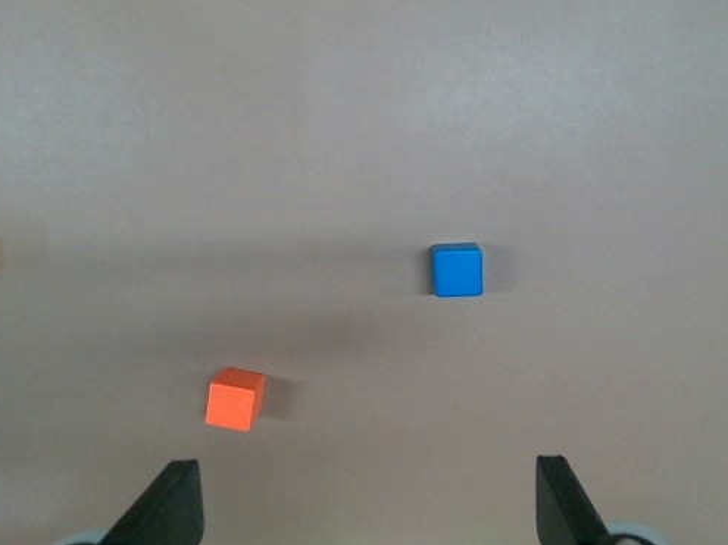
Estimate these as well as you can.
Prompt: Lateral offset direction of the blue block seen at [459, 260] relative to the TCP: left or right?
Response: right

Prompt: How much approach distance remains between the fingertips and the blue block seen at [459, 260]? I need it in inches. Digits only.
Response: 16.8

